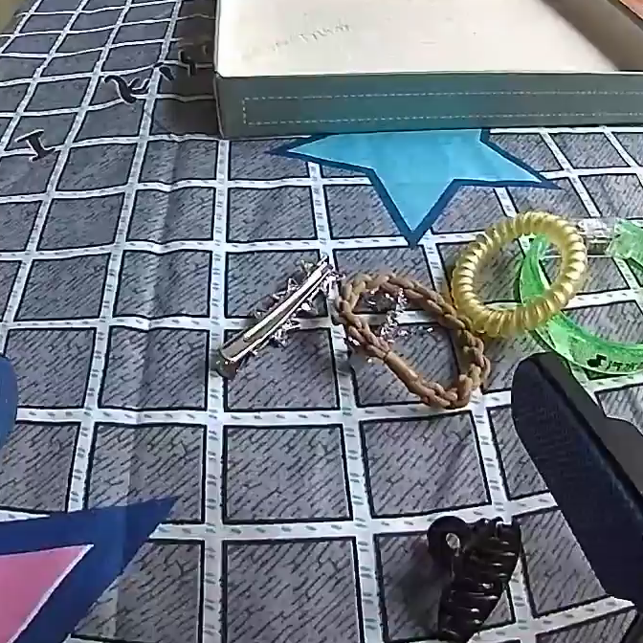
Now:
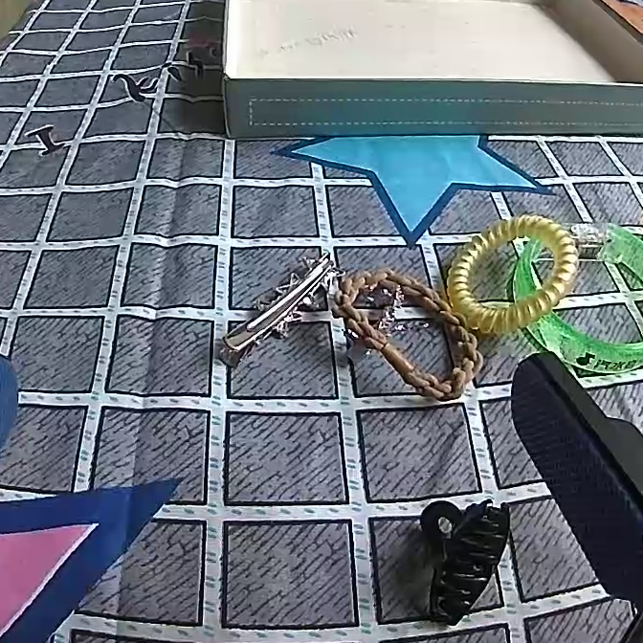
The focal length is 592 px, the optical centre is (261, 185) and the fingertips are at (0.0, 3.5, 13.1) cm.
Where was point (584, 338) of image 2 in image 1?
[594, 339]
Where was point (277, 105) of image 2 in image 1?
[271, 103]
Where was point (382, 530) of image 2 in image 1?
[387, 547]
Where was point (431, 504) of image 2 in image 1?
[438, 519]
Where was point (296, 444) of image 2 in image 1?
[296, 458]
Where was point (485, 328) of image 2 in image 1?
[492, 331]
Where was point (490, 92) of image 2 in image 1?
[491, 84]
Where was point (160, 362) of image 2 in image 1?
[154, 374]
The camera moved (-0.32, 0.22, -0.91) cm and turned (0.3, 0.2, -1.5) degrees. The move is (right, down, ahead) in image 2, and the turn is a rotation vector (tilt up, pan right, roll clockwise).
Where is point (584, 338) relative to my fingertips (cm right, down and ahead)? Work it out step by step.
Same point in image 1: (594, 339)
Lens distortion: too large to triangulate
Estimated depth ≈ 19.0 cm
Right of the camera ≈ 11.9 cm
Down from the camera ≈ 5.7 cm
From the fingertips = (right, down, depth) - fingertips = (11.9, 5.7, 19.0) - (0.0, 3.5, 13.1) = (11.9, 2.2, 5.9) cm
Between the fingers? no
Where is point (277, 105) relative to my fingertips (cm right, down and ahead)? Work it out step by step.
Same point in image 1: (271, 103)
Lens distortion: small
Corrected for the turn = (271, 103) rotated by (-0.3, -0.2, 1.5) degrees = (271, 106)
Disparity in x = 271 - 277 = -6 px, too small to triangulate
Estimated depth ≈ 29.9 cm
Right of the camera = (x - centre x) * depth / focal length = (277 - 261) * 29.9 / 592 = 0.8 cm
Down from the camera = (y - centre y) * depth / focal length = (105 - 185) * 29.9 / 592 = -4.0 cm
From the fingertips = (right, down, depth) - fingertips = (0.8, -4.0, 29.9) - (0.0, 3.5, 13.1) = (0.8, -7.5, 16.8) cm
Between the fingers? no
